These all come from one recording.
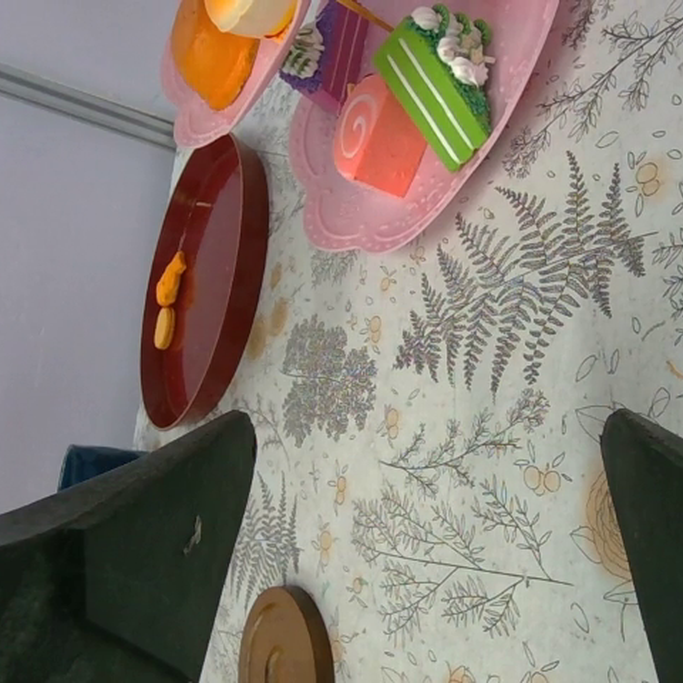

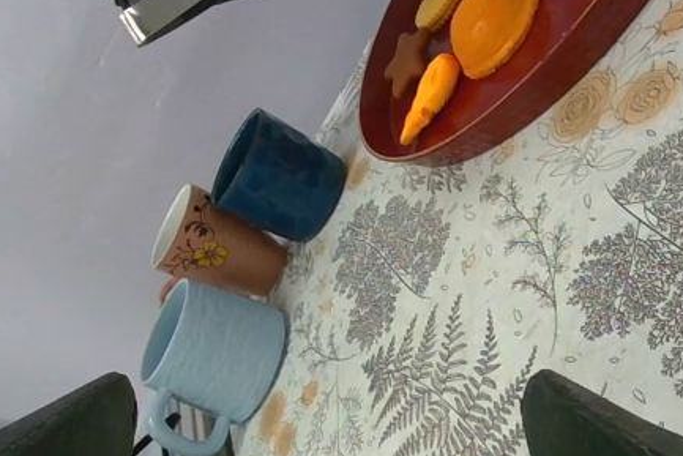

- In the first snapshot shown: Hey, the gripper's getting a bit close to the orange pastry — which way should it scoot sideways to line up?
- left
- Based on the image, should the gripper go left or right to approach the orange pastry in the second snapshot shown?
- right
